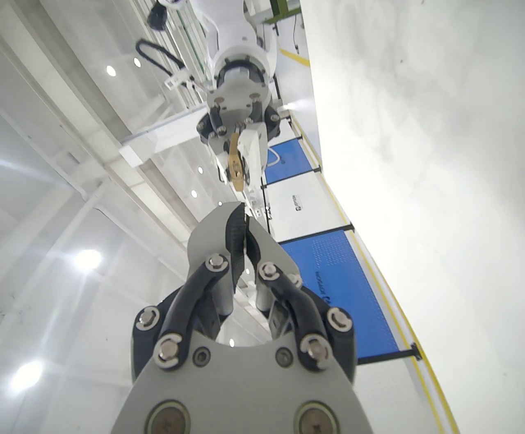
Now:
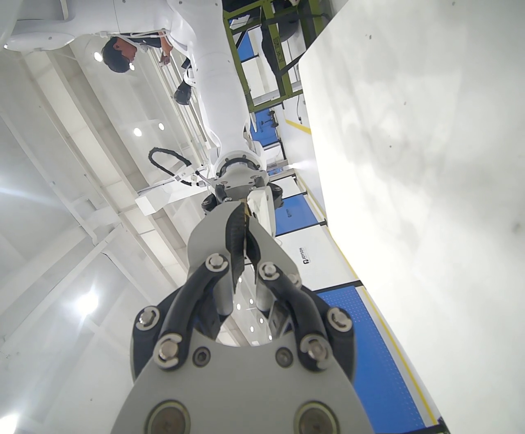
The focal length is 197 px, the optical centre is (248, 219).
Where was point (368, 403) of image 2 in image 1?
hidden
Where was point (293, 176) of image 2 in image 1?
[288, 119]
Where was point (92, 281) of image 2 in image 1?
[90, 236]
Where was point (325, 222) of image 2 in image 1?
[319, 169]
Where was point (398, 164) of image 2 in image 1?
[406, 86]
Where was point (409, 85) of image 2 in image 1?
out of view
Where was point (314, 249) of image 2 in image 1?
[307, 195]
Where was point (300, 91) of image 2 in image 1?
[297, 9]
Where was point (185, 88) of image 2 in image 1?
[159, 10]
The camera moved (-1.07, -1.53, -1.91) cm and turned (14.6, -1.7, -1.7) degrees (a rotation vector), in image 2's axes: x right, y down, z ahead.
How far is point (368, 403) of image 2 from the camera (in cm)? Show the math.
Same point in image 1: hidden, so can't triangulate
Estimated depth ≈ 149.1 cm
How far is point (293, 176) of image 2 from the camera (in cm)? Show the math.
Same point in image 1: (288, 119)
Lens distortion: small
With the camera's turn undone = (288, 119) rotated by (-14.6, 1.7, 1.7) degrees = (292, 177)
Shift in x = 292 - 293 = -1 px, too small to triangulate
Estimated depth ≈ 570.4 cm
